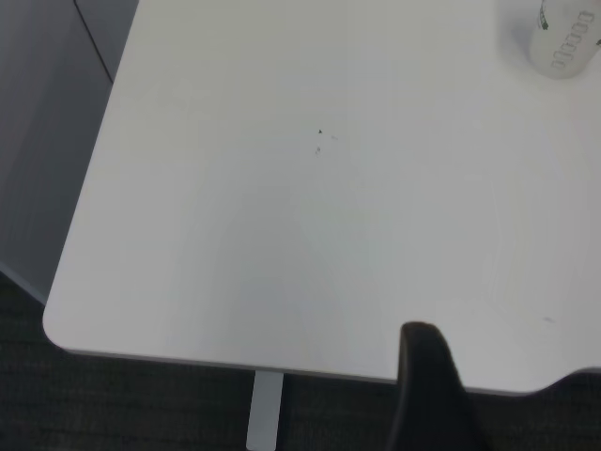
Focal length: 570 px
camera-to-leg at pixel 267,413 distance (millimetres) = 1350
the point at 25,356 depth estimate (millimetres) = 1456
depth reading for the point at 267,340 (millimetres) = 490
the point at 267,340–the leg at pixel 267,413 distance (millimetres) = 924
